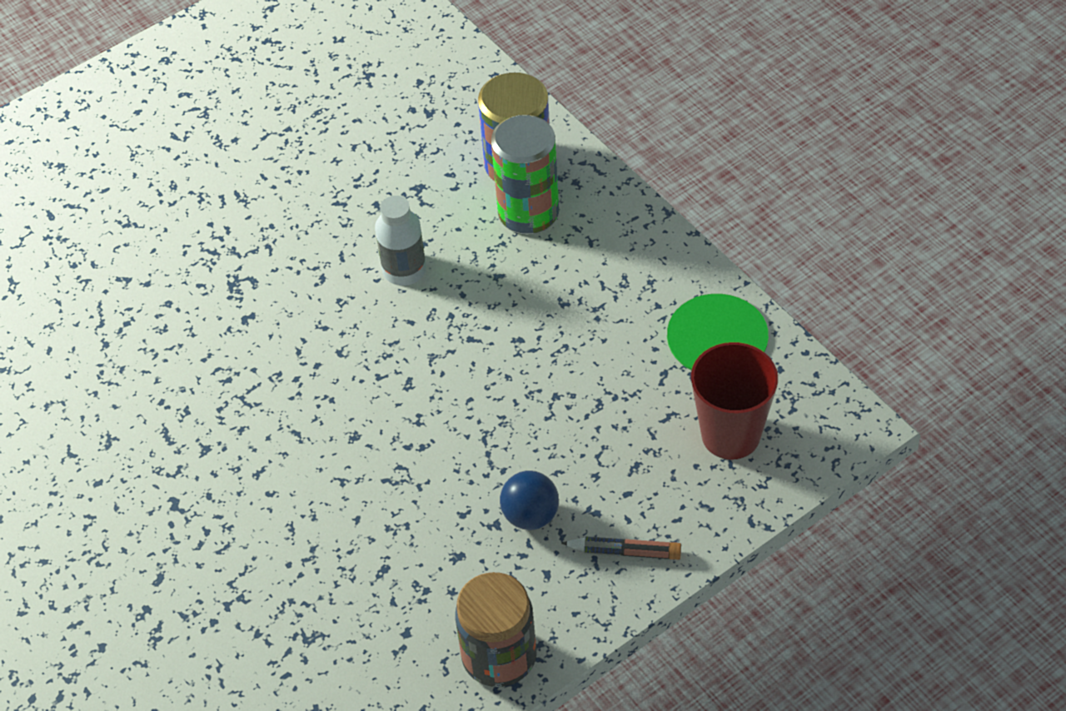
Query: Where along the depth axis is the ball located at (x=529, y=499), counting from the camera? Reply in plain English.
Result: Approximately 1.88 meters.
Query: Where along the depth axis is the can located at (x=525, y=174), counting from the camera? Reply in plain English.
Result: Approximately 2.05 meters.
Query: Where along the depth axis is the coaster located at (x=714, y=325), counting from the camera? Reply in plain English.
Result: Approximately 2.05 meters.
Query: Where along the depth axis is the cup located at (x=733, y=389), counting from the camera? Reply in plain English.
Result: Approximately 1.96 meters.
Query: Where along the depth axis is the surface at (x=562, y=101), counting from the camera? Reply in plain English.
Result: Approximately 3.40 meters.
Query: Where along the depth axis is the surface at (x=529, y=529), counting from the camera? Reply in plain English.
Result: Approximately 1.90 meters.
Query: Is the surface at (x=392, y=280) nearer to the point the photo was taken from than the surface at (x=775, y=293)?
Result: Yes
